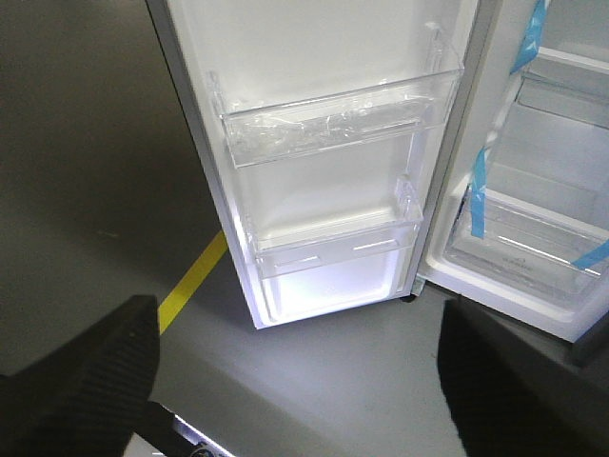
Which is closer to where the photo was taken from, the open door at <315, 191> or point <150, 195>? the open door at <315, 191>
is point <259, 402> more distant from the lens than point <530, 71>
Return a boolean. true
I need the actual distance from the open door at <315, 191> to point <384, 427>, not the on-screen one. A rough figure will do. about 58 centimetres
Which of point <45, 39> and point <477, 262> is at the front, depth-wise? point <477, 262>
